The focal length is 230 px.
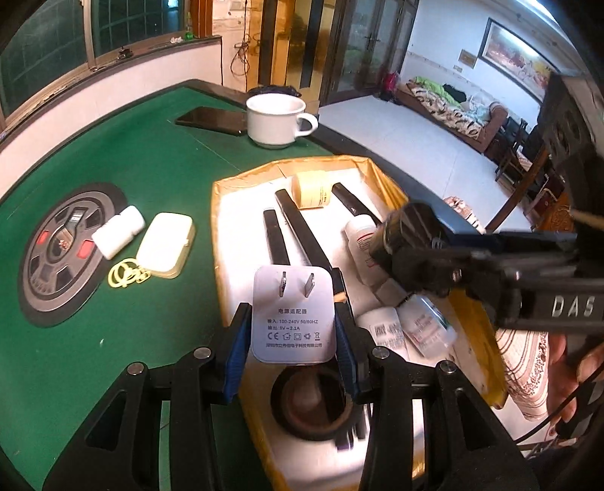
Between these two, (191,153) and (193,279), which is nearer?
(193,279)

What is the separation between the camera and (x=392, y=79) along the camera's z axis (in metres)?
2.914

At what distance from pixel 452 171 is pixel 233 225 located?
8.798 feet

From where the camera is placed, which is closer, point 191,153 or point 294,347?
point 294,347

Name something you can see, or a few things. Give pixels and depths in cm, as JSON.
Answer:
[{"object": "white mug", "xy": [277, 119], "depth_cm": 29.0}, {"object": "yellow-rimmed tray", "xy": [226, 241], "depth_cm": 22.1}, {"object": "white power adapter", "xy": [292, 315], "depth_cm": 10.6}]

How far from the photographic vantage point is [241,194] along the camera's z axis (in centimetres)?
25.1

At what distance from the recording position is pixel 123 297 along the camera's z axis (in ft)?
0.606

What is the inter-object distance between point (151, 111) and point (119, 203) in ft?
1.106

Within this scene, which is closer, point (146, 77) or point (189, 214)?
point (189, 214)

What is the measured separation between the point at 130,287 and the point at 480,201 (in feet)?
8.892

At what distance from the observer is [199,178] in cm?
28.6

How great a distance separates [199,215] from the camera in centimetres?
25.0

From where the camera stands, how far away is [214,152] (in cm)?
32.3

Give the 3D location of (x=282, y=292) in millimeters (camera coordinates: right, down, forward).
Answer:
(-4, 20, 109)

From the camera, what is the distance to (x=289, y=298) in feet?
0.361

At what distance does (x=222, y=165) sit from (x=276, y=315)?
265mm

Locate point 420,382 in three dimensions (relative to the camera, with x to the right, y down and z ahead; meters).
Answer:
(0.046, 0.047, 0.064)

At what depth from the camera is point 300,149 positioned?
0.343 metres
